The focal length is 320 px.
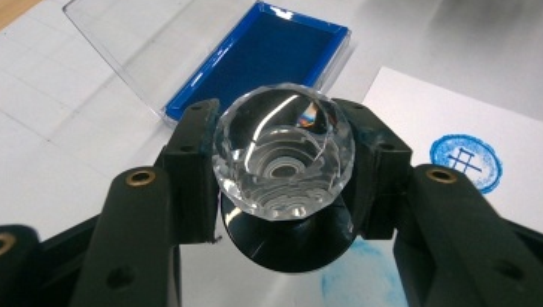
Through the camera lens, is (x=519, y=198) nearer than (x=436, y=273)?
No

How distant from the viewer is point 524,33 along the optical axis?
262mm

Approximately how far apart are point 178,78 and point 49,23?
16.5cm

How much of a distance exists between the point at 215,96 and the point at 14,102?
0.18m

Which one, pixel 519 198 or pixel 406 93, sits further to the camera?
pixel 406 93

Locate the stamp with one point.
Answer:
(282, 160)

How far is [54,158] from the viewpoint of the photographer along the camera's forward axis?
0.23 m

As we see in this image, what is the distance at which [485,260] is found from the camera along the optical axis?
0.06 m

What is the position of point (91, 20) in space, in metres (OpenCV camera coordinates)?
(-0.104, -0.077, 0.181)

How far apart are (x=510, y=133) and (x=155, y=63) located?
0.27 metres

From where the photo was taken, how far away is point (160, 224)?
0.205ft

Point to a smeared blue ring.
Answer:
(367, 285)

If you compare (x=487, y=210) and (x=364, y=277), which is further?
(x=364, y=277)

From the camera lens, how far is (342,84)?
24.7 cm

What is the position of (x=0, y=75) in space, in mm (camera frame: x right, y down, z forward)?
(-240, -70, 274)

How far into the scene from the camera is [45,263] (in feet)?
0.20

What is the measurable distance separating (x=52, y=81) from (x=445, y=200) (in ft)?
1.01

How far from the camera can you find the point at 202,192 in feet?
0.27

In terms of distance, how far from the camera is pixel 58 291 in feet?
0.20
